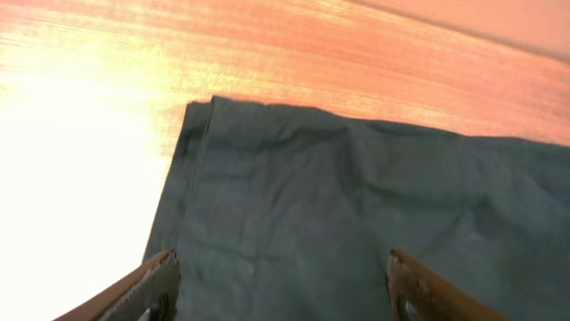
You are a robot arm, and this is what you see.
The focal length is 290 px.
[request] How far should you strafe to line up with the black fabric located at (x=305, y=188) (m)?
[reply] Right: 0.020 m
[request] How far must the end effector move forward until its tips are level with the black fabric located at (x=305, y=188) (m)?
[reply] 0.174 m
